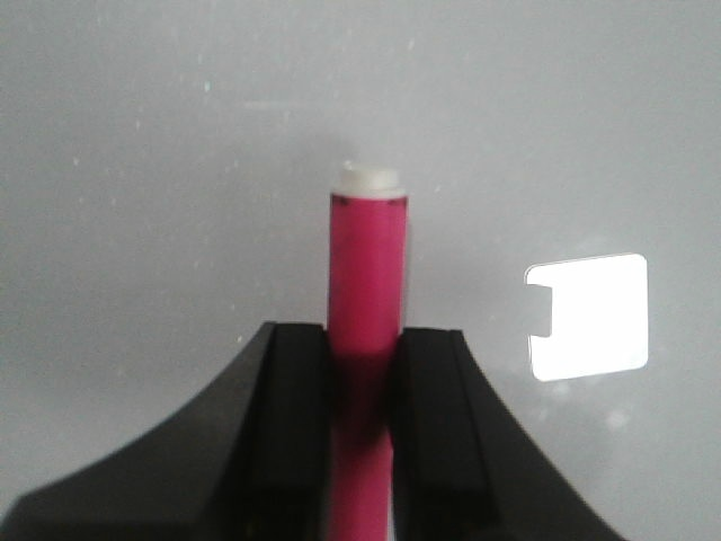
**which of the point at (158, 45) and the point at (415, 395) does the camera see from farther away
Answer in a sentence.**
The point at (158, 45) is further away.

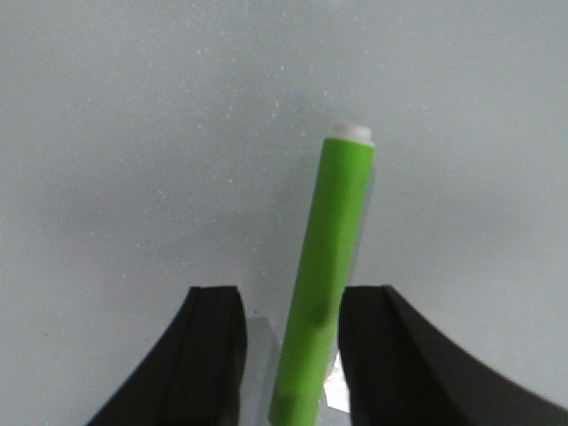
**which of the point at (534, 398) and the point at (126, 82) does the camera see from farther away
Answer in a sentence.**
The point at (126, 82) is further away.

